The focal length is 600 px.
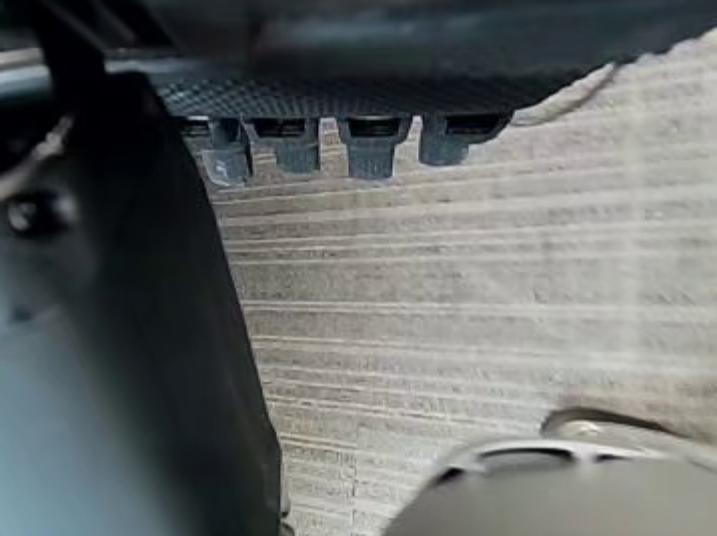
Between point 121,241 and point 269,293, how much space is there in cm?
71.9

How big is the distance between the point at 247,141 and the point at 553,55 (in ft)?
0.180

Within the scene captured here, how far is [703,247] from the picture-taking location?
1.829ft

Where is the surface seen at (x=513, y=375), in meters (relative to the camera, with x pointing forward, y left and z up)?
(0.610, -0.155, -0.108)

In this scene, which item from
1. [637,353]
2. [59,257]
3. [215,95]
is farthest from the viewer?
[637,353]

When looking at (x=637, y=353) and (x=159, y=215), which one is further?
(x=637, y=353)

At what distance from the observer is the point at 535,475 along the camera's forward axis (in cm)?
11.4

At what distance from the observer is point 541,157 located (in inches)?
24.95

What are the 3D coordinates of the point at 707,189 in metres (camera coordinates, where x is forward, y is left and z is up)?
(0.563, -0.317, 0.071)

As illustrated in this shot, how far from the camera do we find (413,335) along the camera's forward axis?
0.664 meters

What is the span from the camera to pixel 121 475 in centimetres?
4.2

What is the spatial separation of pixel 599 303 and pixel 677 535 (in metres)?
0.515

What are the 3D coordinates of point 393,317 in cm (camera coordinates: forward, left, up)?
(67.7, -3.8, -5.6)

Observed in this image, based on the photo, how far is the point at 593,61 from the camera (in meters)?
0.065

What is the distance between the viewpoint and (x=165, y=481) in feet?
0.146

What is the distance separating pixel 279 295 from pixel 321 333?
7.8 cm

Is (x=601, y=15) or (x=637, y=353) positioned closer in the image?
(x=601, y=15)

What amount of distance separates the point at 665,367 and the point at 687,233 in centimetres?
12.4

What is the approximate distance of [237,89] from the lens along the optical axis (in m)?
0.067

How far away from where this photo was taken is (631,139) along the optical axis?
23.57 inches

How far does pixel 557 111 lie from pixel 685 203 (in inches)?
6.07

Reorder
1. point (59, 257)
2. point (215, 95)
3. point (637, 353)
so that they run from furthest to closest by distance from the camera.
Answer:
point (637, 353), point (215, 95), point (59, 257)

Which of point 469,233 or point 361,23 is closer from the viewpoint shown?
point 361,23
